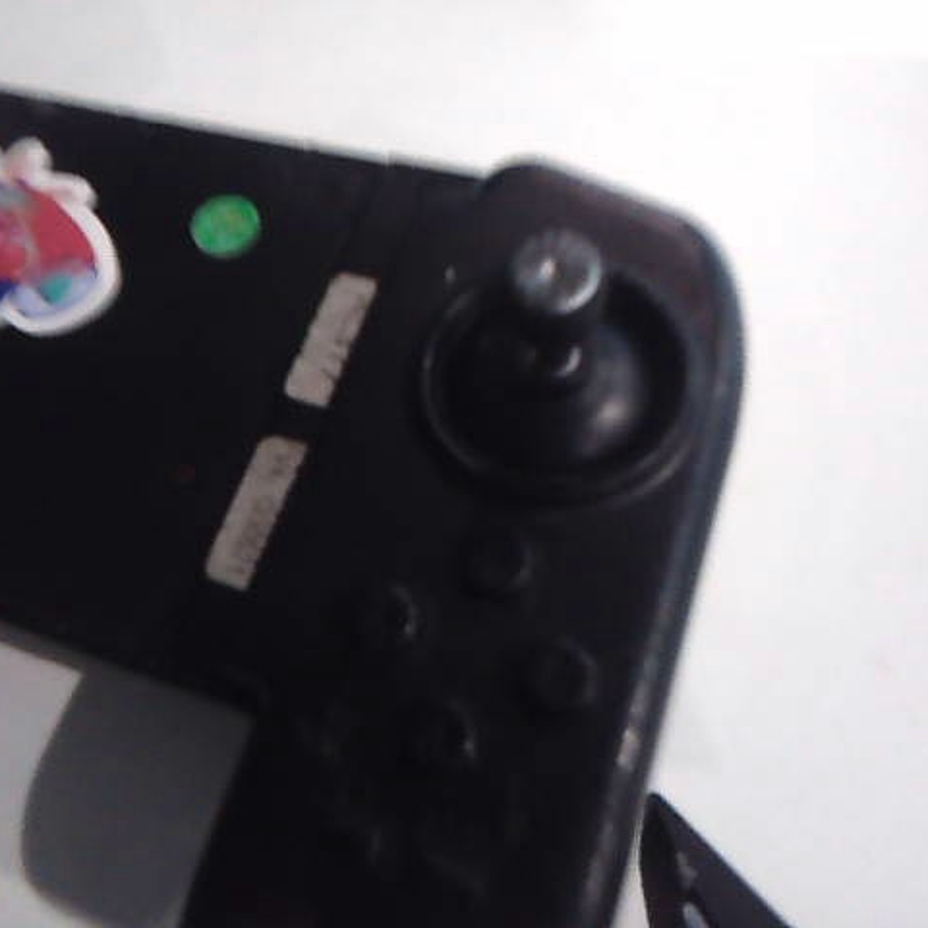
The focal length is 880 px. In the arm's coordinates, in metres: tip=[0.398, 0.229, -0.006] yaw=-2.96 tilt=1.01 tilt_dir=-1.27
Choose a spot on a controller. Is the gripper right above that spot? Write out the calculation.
Controller: pixel (335, 443)
Spot straight below the gripper: (309, 803)
Offset right in the image ≈ 0.002 m
Offset up in the image ≈ 0.040 m
Image right, in the arm's axes = (cos(yaw), sin(yaw)) = (cos(-2.96), sin(-2.96)) = (-0.984, -0.181)
Image up, in the arm's axes = (-sin(yaw), cos(yaw)) = (0.181, -0.984)
Move = offset right * image right + offset up * image up = 0.002 * (-0.984, -0.181) + 0.040 * (0.181, -0.984) = (0.005, -0.040) m
New position = tip + move = (0.398, 0.229) + (0.005, -0.040) = (0.403, 0.189) m
Distance to move = sqrt(0.005^2 + (-0.040)^2) = 0.040 m
Lined up (within 0.02 m)? 0.040 >= 0.02, so no
